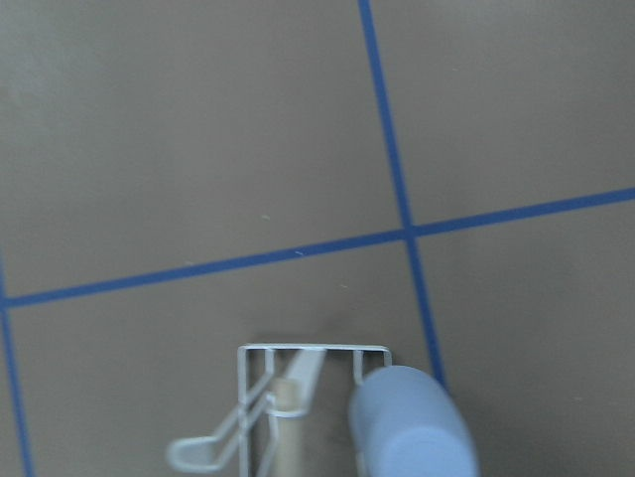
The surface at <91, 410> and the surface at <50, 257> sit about 158 mm from each other.
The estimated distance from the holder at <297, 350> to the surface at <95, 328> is 202 mm.
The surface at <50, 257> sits 462 mm from the camera.
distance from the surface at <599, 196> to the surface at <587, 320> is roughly 109 mm
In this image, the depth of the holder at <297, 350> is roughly 429 mm.
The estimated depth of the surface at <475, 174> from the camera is 415 mm.
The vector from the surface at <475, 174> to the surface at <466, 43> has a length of 120 mm.
